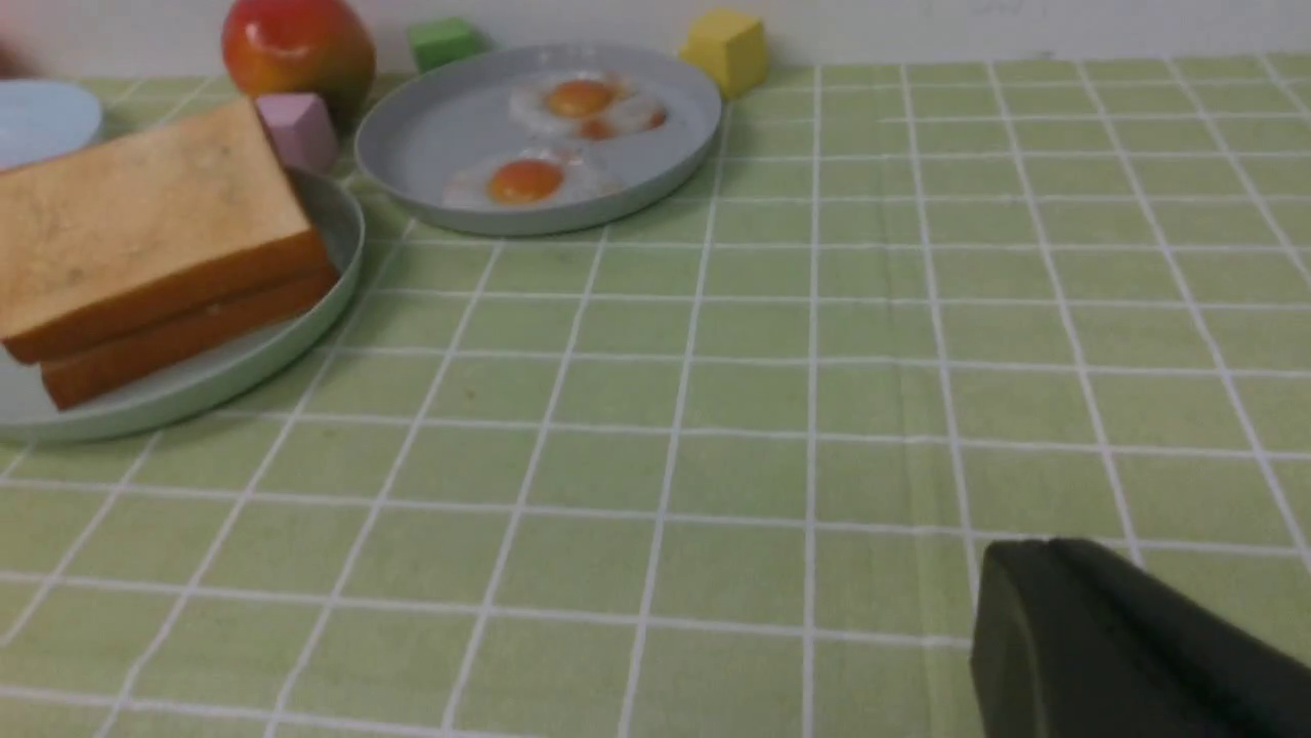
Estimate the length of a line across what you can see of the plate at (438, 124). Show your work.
True span ≈ 18.2 cm
Edges: (357, 156), (718, 123)
Apparent span = sqrt((718 - 357)^2 + (156 - 123)^2) = 363 px
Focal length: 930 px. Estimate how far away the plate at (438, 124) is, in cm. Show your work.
Depth = focal length * true span / apparent span = 930 * 18.2 / 363 = 46.6 cm
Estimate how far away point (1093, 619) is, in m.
0.091
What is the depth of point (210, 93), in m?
0.582
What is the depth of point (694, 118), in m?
0.492
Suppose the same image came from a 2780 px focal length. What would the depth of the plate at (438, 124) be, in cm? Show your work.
Depth = focal length * true span / apparent span = 2780 * 18.2 / 363 = 139.4 cm
